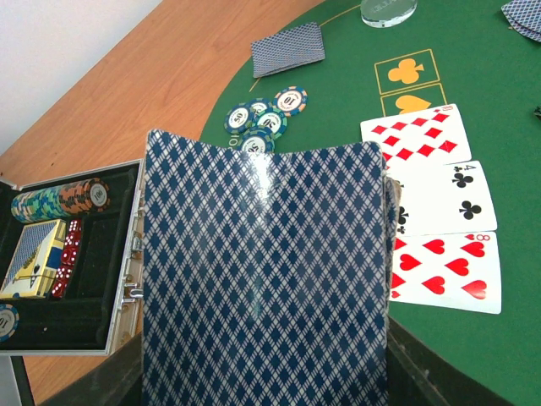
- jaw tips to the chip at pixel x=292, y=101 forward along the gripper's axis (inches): 12.1
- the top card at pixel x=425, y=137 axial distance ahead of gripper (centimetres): 22.1
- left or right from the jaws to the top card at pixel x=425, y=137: right
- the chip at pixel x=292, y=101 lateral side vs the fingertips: right
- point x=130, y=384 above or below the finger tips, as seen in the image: below
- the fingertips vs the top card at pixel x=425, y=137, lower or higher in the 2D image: lower
